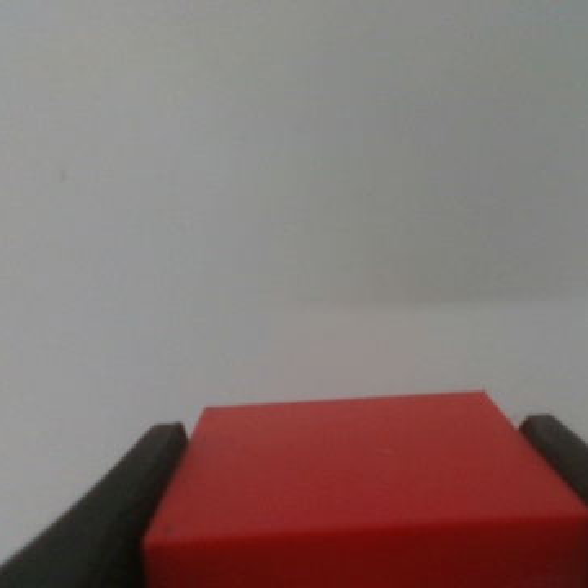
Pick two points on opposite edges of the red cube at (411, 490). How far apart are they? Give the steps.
Physical size ≈ 5.3 cm
Endpoints: (167, 490), (570, 490)
Size in pixels = 570 − 167 = 403 px
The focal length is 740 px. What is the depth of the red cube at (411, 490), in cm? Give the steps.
Distance from the camera = focal length × physical size / size in pixels = 740 × 5.3 / 403 = 9.7 cm
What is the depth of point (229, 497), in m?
0.10
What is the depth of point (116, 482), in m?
0.10
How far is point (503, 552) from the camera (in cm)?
9.1
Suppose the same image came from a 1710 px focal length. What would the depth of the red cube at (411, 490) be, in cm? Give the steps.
Distance from the camera = focal length × physical size / size in pixels = 1710 × 5.3 / 403 = 22.5 cm
